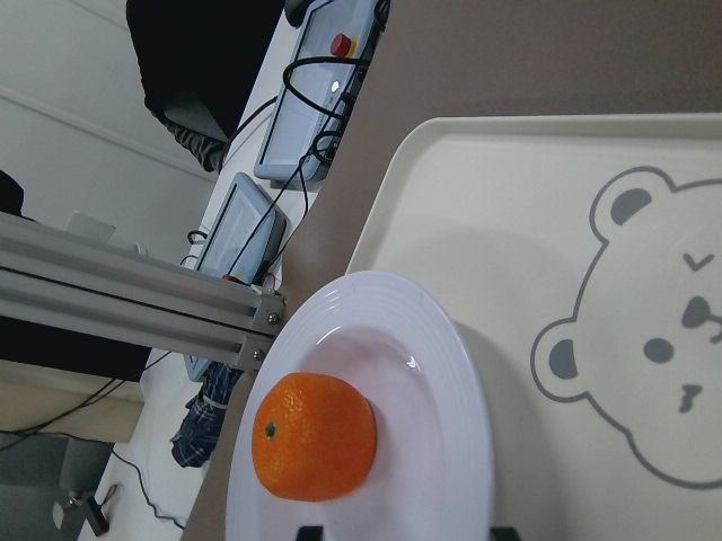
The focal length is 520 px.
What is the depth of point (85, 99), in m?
1.97
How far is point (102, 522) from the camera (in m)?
1.02
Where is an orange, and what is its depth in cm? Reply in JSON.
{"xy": [314, 427], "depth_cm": 23.8}
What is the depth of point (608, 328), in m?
0.21
